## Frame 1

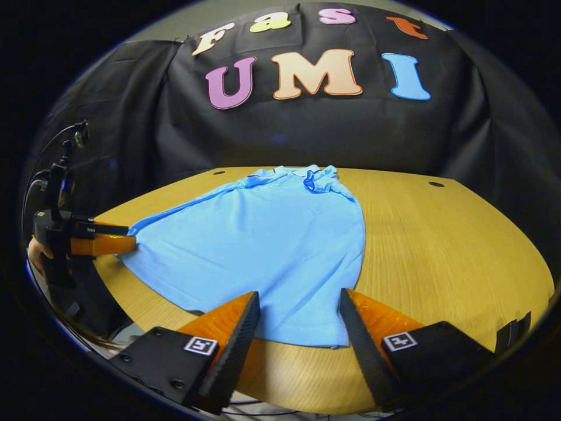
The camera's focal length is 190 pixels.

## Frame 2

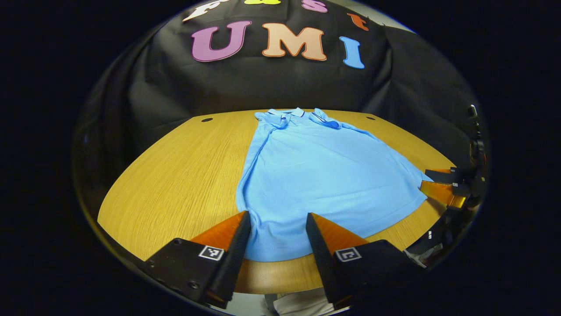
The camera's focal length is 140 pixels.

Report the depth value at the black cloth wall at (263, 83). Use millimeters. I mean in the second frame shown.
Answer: Its depth is about 584 millimetres.
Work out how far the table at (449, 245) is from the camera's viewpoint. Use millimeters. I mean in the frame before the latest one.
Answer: Looks like 189 millimetres.
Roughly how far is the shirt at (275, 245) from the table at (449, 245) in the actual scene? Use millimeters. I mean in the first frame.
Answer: Roughly 268 millimetres in a straight line.
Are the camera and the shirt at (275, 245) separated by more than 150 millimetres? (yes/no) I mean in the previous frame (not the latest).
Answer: Yes
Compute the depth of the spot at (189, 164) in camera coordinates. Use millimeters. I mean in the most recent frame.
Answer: 247 millimetres.
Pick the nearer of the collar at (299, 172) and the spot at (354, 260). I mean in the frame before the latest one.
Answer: The spot at (354, 260), by the look of it.
